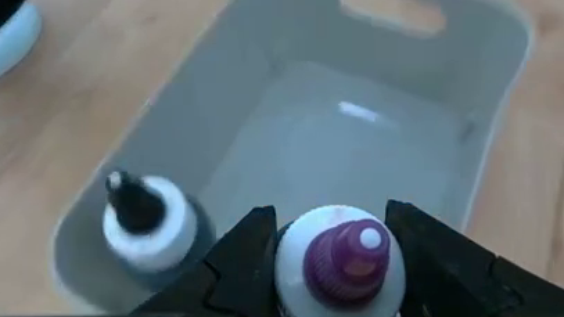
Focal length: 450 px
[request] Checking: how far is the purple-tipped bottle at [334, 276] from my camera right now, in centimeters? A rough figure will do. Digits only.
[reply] 8
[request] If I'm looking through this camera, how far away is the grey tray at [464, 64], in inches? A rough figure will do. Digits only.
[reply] 9
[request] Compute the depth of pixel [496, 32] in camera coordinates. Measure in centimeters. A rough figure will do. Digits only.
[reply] 21
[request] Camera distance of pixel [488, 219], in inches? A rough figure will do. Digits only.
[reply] 9
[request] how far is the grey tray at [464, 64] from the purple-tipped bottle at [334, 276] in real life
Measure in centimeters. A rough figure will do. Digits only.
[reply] 19
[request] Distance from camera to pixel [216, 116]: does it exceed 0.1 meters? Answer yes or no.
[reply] Yes.
